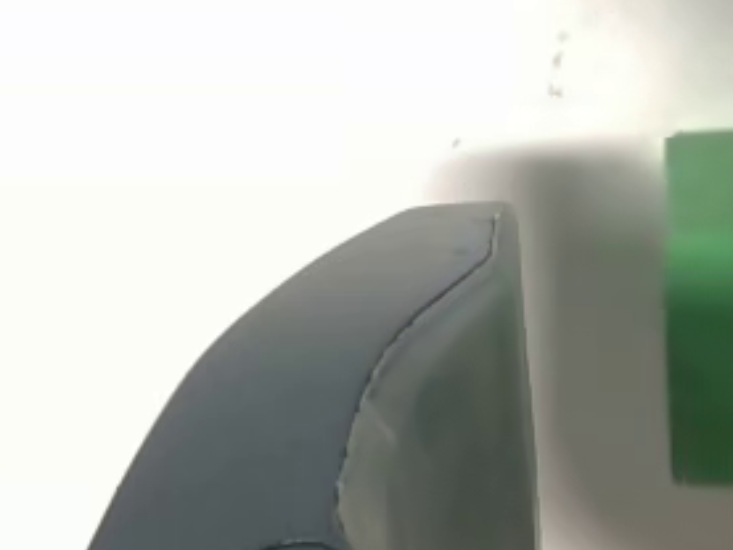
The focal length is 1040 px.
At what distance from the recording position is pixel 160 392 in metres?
0.212

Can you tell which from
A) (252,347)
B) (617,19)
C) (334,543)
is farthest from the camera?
(617,19)

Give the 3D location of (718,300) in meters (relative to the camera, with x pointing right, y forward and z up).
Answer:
(0.045, 0.127, -0.003)

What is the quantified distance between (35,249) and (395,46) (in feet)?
0.270

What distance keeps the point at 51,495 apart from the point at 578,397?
12.0 centimetres

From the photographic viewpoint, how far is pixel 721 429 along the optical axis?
136mm

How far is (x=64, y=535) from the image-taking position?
0.784ft

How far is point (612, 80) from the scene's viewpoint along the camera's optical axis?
0.158 m

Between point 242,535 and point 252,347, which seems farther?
point 252,347

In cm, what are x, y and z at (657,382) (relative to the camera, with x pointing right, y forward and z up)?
(5.2, 18.1, -1.9)

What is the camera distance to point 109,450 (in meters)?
0.223

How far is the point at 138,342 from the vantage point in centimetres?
20.8

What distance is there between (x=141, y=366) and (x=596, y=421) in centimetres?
9.0

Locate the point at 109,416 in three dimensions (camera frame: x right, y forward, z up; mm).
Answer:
(-52, 219, -29)

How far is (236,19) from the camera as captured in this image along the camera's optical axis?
17.1 cm

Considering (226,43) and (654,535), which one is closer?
(226,43)

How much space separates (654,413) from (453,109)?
67mm

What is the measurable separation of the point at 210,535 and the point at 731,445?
0.277 ft

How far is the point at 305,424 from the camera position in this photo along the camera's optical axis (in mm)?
87

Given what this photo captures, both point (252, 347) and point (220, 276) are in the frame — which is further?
point (220, 276)

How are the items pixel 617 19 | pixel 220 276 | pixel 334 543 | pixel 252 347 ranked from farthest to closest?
pixel 220 276, pixel 617 19, pixel 252 347, pixel 334 543

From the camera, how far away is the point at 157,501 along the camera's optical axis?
83 mm

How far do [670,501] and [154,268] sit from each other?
0.107 meters
